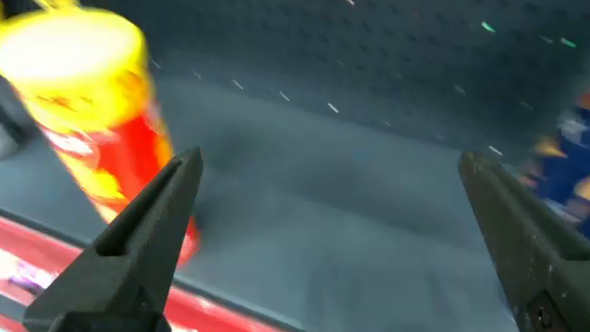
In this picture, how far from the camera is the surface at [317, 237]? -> Close to 34.7 centimetres.
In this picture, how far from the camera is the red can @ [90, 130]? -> Close to 18.2 centimetres.
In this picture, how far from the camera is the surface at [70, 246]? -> Close to 32.7 centimetres.
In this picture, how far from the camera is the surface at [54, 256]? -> Close to 33.3 centimetres.
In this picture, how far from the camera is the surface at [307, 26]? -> Close to 42.0 centimetres.
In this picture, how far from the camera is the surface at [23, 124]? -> Close to 44.3 centimetres.
